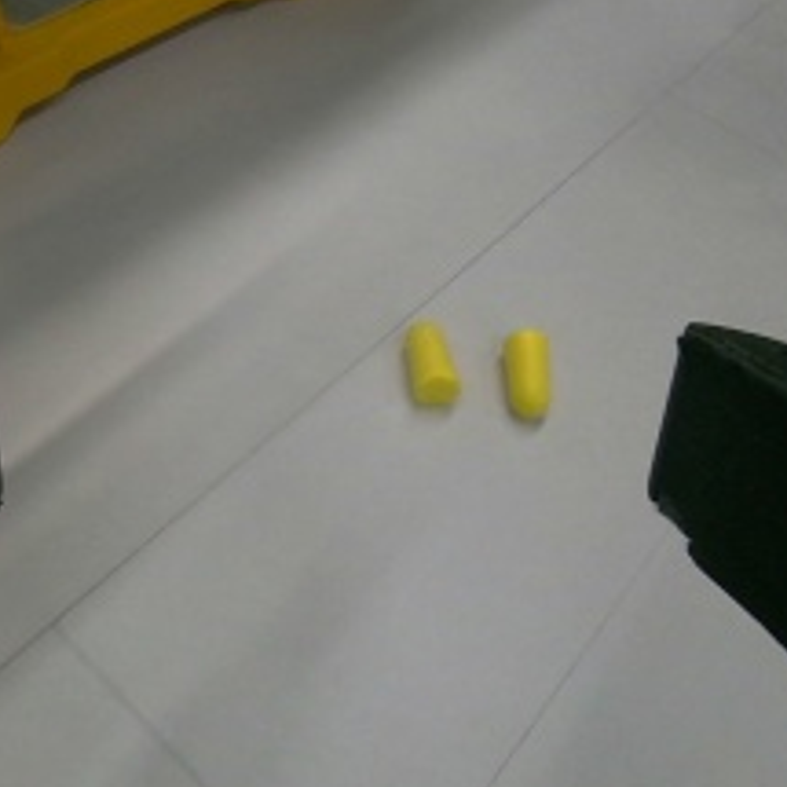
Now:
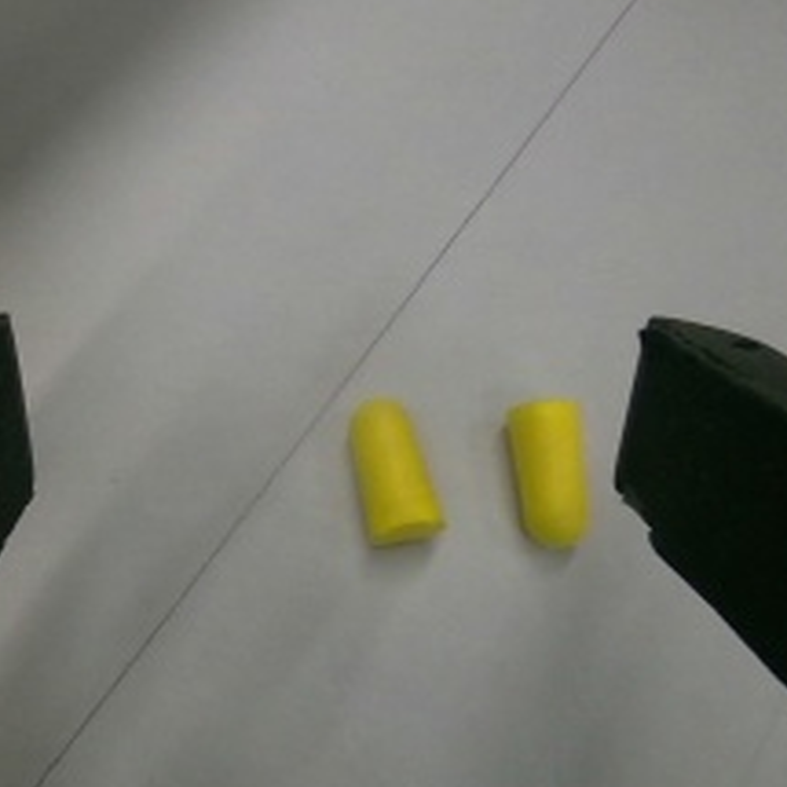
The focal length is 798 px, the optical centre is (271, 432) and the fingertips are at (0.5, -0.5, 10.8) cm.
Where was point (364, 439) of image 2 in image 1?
[413, 338]
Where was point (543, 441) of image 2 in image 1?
[523, 352]
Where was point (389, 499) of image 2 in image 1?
[427, 365]
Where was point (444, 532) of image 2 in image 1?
[459, 403]
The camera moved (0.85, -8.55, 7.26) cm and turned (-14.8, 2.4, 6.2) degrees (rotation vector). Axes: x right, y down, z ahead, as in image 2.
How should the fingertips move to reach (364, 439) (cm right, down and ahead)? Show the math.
Match in image 1: (413, 338)
Lens distortion: small
Corrected for the turn = (413, 338) rotated by (14.8, -2.4, -6.2) degrees = (364, 105)
Parallax in y = 105 - 439 = -334 px
Pixels from centre = 105 - 432 = -327 px
Depth = (focal length * move down - pixels from centre * move ahead) / parallax = (798 * (-8.55) - (-327) * 7.26) / (-334) = (-6822.9 - (-2374.02)) / (-334) = -4448.88 / (-334) = 13.3 cm
Right of the camera = (x - centre x) * depth / focal length = (364 - 271) * 13.3 / 798 = 1.6 cm
Down from the camera = (y - centre y) * depth / focal length = (439 - 432) * 13.3 / 798 = 0.1 cm
From the fingertips = (right, down, depth) - fingertips = (1.6, 0.1, 13.3) - (0.5, -0.5, 10.8) = (1.1, 0.6, 2.5) cm
Would closing now pinch that exact spot? no
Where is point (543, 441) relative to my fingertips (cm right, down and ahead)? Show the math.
Match in image 1: (523, 352)
Lens distortion: small
Corrected for the turn = (523, 352) rotated by (14.8, -2.4, -6.2) degrees = (480, 109)
Parallax in y = 109 - 441 = -332 px
Pixels from centre = 109 - 432 = -323 px
Depth = (focal length * move down - pixels from centre * move ahead) / parallax = (798 * (-8.55) - (-323) * 7.26) / (-332) = (-6822.9 - (-2344.98)) / (-332) = -4477.92 / (-332) = 13.5 cm
Right of the camera = (x - centre x) * depth / focal length = (543 - 271) * 13.5 / 798 = 4.6 cm
Down from the camera = (y - centre y) * depth / focal length = (441 - 432) * 13.5 / 798 = 0.2 cm
From the fingertips = (right, down, depth) - fingertips = (4.6, 0.2, 13.5) - (0.5, -0.5, 10.8) = (4.1, 0.7, 2.7) cm
Would closing now pinch that exact spot? no
